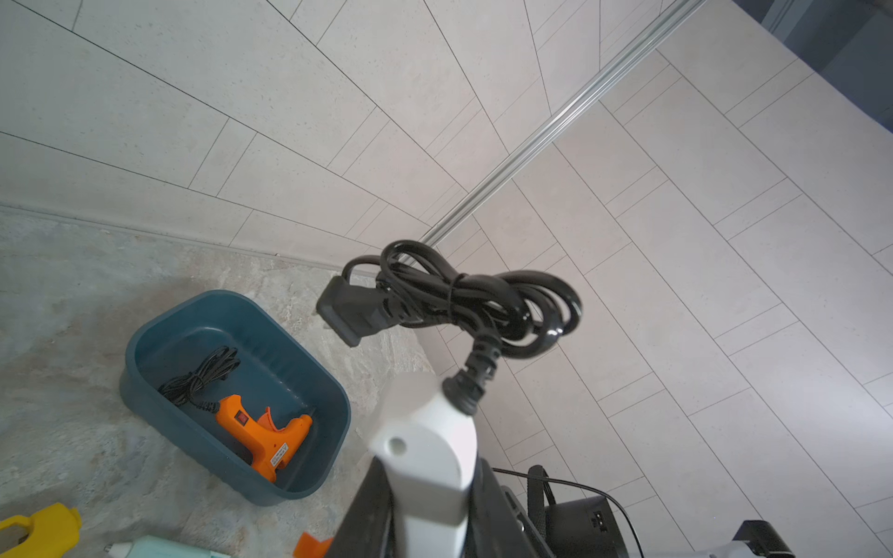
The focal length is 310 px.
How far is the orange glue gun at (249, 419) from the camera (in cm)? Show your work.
Real span ≈ 11.0 cm
Opposite edges: (221, 400), (295, 452)
Span in the image = √((295 - 221)² + (452 - 400)²) = 90 px
Depth = focal length · real span / span in the image = 310 · 11.0 / 90 = 37.9 cm
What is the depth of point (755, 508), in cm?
55.9
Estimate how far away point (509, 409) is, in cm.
76.4
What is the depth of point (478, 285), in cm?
9.8
